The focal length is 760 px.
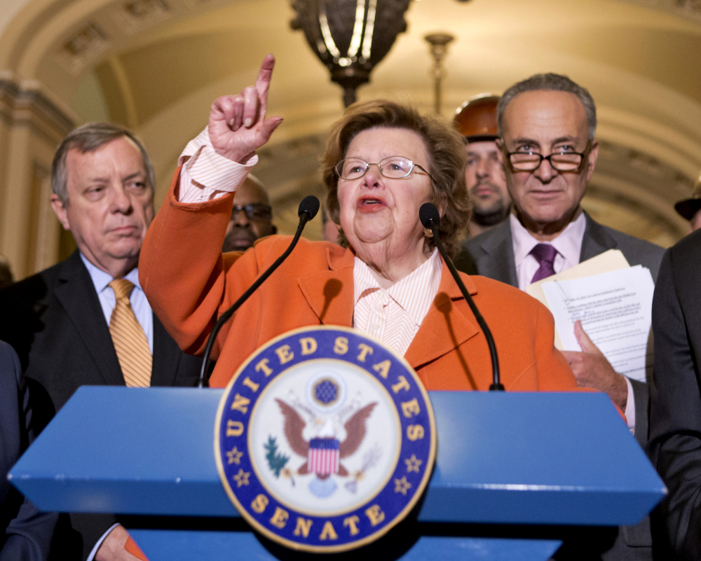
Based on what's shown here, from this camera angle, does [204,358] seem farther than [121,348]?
No

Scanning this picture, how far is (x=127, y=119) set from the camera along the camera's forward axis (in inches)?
430

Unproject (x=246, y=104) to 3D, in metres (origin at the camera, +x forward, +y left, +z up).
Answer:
(1.50, 0.21, 0.35)

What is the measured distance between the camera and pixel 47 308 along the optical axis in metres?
2.45

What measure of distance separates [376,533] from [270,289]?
886 millimetres

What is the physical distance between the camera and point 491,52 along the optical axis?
11000 mm

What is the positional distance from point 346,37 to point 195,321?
1948 millimetres

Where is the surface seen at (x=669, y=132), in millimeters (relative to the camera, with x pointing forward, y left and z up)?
(12164, -5132, 2388)

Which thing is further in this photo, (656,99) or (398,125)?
(656,99)

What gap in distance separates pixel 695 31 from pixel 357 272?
31.1ft

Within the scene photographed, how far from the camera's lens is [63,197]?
2711 millimetres

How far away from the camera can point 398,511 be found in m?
0.91

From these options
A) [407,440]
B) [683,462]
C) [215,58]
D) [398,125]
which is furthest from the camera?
[215,58]

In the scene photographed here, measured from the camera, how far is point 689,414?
62.5 inches

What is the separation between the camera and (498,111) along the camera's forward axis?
2701 millimetres

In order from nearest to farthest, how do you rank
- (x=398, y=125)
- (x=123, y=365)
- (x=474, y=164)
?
(x=398, y=125) < (x=123, y=365) < (x=474, y=164)

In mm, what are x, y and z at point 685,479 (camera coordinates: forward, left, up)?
(1491, -661, -392)

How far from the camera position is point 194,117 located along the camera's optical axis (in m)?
11.3

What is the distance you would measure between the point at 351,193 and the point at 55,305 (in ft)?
3.88

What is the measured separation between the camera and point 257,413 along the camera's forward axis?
96 cm

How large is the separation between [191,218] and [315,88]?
10574 mm

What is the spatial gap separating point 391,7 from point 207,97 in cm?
843

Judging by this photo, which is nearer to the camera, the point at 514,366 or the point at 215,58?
the point at 514,366
